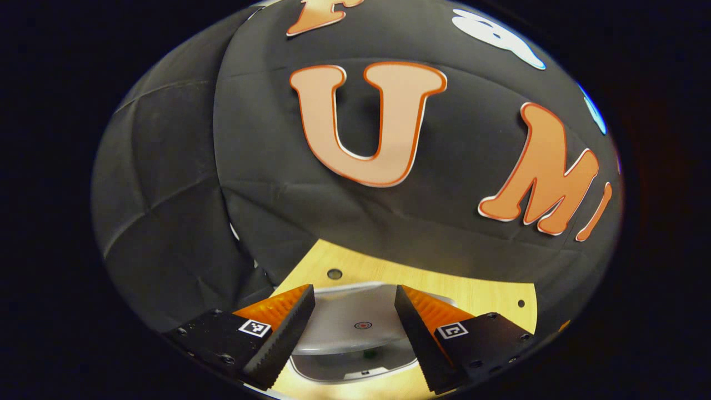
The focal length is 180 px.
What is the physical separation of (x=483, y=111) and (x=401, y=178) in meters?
0.244

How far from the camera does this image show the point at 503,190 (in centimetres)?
29.6

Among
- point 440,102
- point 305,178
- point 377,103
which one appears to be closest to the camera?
point 440,102

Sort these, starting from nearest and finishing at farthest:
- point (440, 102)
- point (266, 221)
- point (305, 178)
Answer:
point (440, 102) → point (305, 178) → point (266, 221)

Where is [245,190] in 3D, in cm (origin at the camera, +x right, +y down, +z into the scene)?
(-37.2, -5.0, 53.1)

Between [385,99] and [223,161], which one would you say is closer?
[385,99]

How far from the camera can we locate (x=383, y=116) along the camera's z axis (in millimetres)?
300

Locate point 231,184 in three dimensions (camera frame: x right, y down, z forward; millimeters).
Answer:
(-432, -73, 517)

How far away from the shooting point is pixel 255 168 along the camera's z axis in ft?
1.572

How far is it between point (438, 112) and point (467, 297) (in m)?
0.707

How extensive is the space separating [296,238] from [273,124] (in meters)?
0.481

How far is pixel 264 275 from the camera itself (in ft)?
2.676

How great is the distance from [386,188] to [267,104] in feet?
1.304

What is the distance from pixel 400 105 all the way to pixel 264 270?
98.4cm

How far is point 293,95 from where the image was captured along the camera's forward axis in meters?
0.334

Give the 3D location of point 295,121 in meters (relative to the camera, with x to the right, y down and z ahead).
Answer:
(-0.142, -0.226, 0.376)

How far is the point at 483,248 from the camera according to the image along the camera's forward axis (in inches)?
16.30

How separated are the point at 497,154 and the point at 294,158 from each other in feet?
1.575

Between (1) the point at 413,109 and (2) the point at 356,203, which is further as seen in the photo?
(2) the point at 356,203

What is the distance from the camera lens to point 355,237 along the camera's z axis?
0.558 m

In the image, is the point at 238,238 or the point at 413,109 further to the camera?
the point at 238,238

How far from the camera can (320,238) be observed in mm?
631

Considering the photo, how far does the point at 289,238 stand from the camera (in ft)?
2.180
